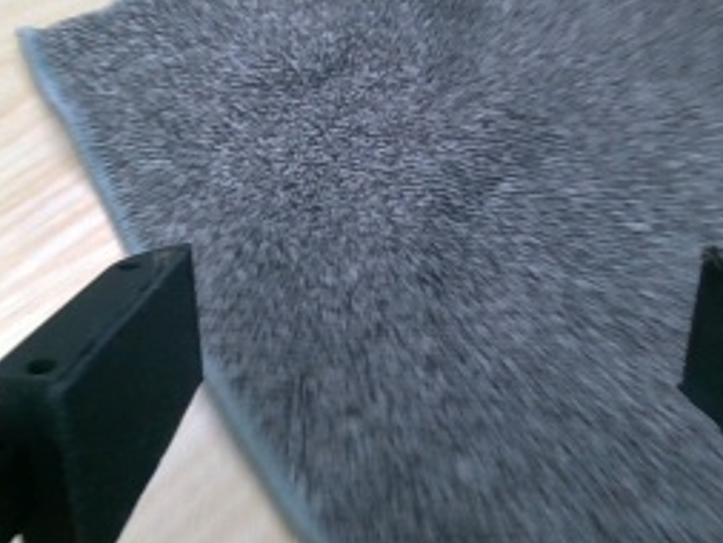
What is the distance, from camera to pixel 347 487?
0.478ft

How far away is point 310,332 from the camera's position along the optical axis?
0.17 m

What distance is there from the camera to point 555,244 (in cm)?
17.8

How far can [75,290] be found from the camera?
0.564 feet

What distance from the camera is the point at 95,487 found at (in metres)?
0.07

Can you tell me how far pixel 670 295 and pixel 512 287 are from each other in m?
0.04

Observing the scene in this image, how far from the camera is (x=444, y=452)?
0.490 ft

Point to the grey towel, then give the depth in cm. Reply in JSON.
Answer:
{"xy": [498, 192], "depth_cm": 18.7}

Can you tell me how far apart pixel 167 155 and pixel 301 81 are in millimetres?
52

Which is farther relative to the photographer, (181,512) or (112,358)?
(181,512)

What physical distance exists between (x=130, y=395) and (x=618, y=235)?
0.15 metres

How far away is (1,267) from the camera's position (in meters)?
0.17

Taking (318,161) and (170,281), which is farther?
(318,161)

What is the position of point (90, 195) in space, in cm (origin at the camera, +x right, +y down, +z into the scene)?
(-8.1, -2.3, 18.7)

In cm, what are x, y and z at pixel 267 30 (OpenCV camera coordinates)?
(-3.4, -8.9, 22.6)

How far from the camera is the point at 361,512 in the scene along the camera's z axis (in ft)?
0.47

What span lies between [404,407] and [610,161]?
0.343ft

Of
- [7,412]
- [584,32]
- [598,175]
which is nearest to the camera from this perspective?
[7,412]
